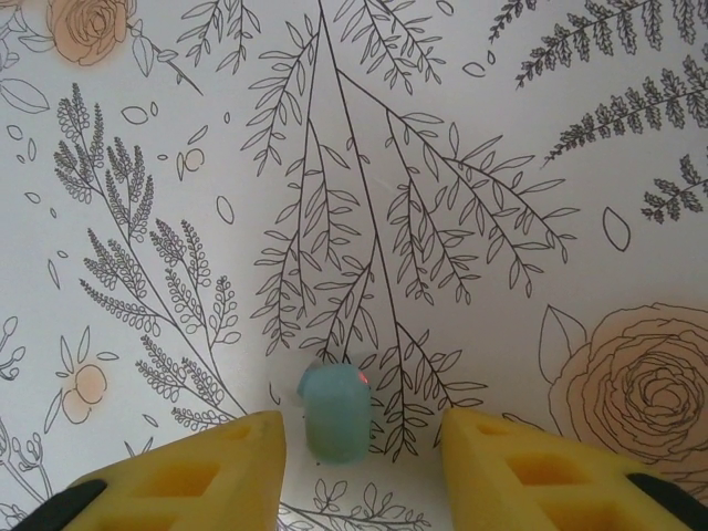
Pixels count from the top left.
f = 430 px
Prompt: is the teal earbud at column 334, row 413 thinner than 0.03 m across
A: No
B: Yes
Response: B

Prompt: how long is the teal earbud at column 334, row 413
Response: 0.021 m

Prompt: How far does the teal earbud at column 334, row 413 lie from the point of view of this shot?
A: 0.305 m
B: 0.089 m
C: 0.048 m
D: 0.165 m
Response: B

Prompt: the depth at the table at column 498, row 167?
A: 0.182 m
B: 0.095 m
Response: B

